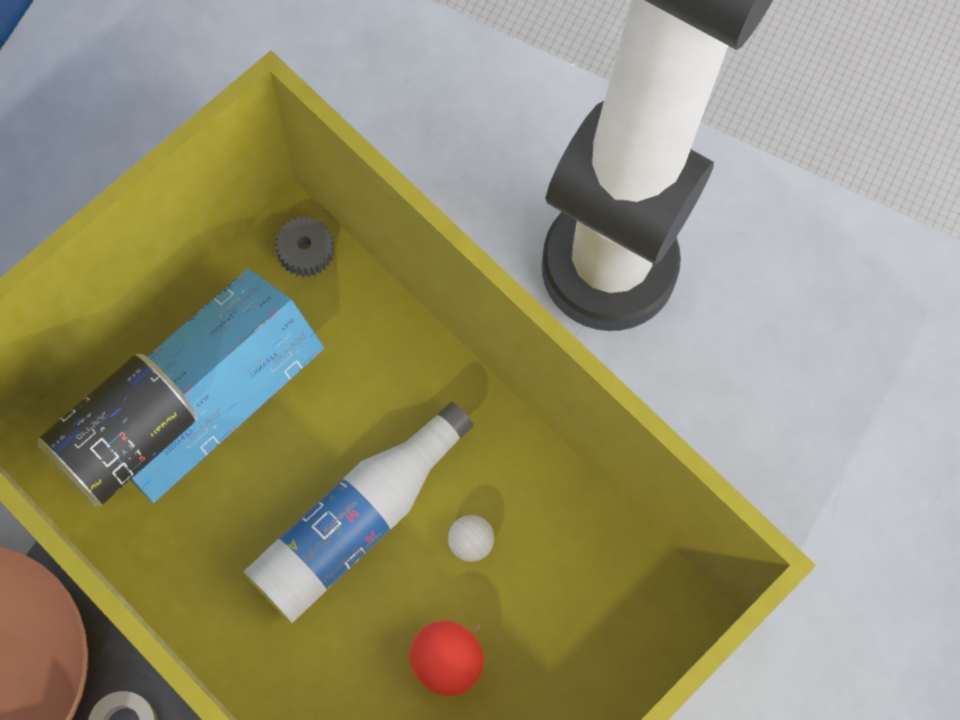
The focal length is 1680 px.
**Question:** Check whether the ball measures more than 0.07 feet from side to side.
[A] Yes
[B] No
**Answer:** A

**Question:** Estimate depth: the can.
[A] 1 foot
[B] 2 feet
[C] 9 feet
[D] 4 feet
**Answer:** D

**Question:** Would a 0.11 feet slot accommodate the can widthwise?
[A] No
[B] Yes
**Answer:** A

